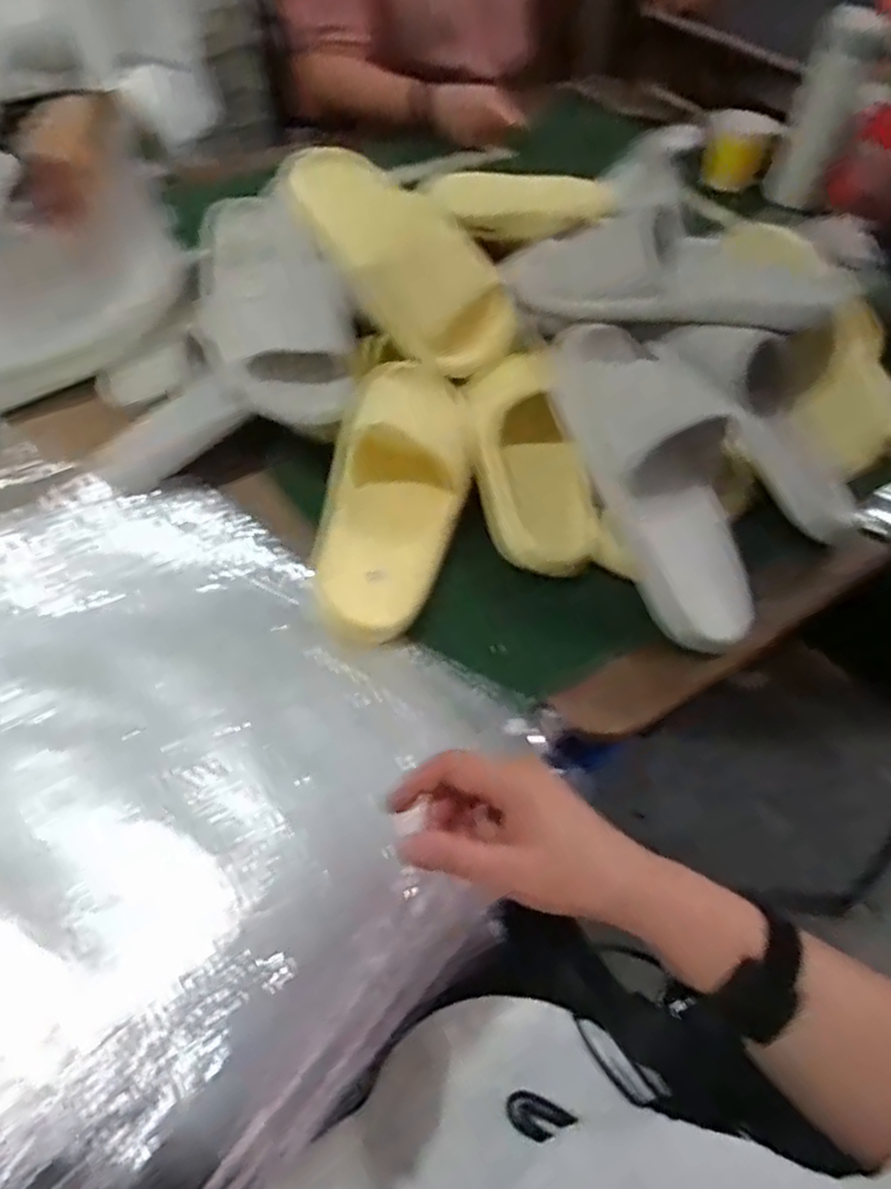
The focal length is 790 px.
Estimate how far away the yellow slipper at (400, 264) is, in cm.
70.7
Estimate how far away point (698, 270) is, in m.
0.66
